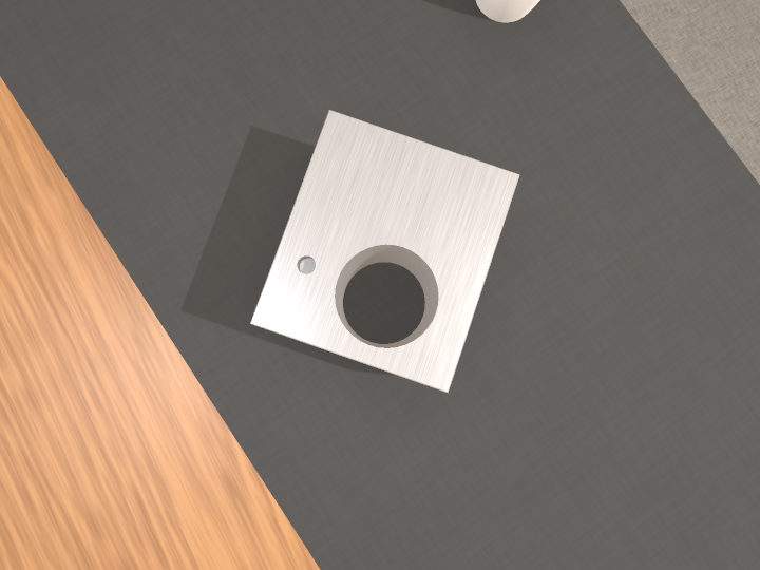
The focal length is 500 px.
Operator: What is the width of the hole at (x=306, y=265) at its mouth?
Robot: about 0.3 inches
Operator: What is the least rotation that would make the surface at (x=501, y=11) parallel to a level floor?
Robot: about 78°
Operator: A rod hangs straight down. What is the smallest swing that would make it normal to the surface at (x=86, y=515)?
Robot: about 0°
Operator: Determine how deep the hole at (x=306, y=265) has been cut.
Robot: about 0.3 inches
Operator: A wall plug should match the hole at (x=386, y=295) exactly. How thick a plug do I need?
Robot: about 1.8 inches
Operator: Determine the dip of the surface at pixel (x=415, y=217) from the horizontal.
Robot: about 0°
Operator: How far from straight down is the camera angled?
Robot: about 5°
